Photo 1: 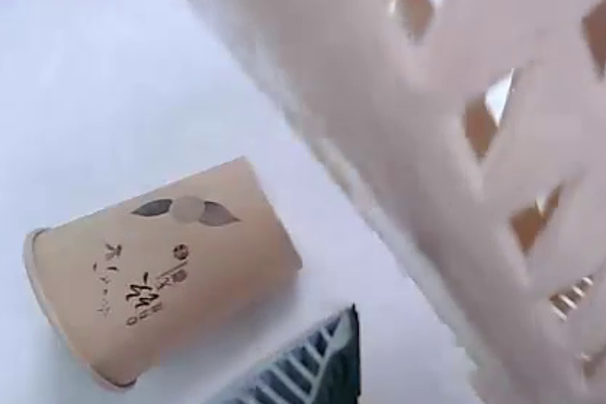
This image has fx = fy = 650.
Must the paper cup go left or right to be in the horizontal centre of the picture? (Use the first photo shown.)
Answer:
Right.
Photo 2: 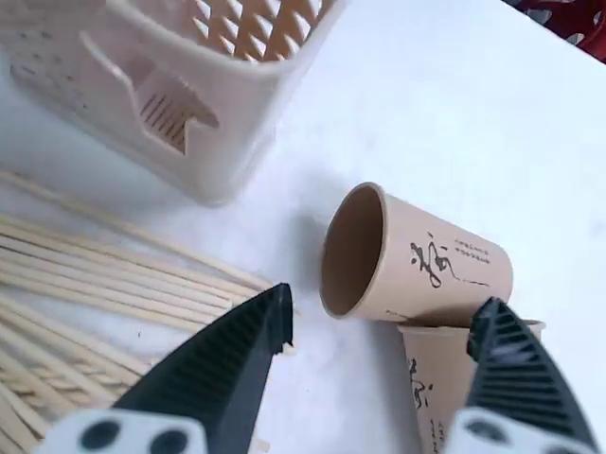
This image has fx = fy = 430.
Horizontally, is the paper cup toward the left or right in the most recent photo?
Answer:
Right.
